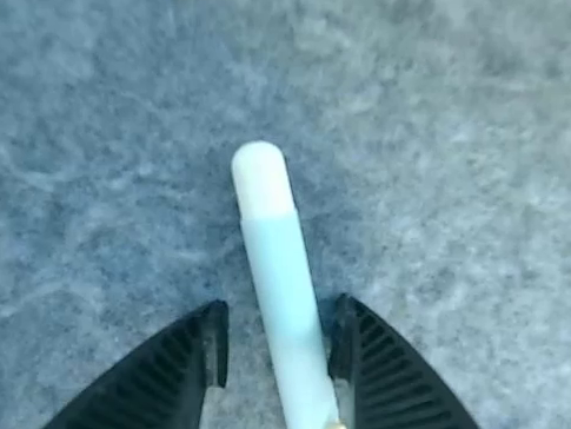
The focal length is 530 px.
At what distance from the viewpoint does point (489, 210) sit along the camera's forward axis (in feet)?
0.40

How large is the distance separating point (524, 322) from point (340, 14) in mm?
81

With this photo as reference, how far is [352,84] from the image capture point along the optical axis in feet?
0.38

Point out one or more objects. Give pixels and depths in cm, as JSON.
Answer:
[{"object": "white pen", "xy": [272, 237], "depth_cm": 11.5}]

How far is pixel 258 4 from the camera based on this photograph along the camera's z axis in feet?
0.37

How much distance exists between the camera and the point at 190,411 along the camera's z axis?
0.10 metres

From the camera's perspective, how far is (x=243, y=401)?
5.10 inches

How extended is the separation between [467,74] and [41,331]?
0.373ft

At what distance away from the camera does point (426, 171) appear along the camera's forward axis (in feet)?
0.39

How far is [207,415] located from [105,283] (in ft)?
0.13

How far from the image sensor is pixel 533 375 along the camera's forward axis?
0.422 ft

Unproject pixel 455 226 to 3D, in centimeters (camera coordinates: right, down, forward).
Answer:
(3.8, 0.3, 12.2)

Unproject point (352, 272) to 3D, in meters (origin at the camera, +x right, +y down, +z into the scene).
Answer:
(0.016, 0.014, 0.124)

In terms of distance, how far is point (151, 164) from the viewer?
11.8 cm

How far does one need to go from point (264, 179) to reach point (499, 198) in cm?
5.3
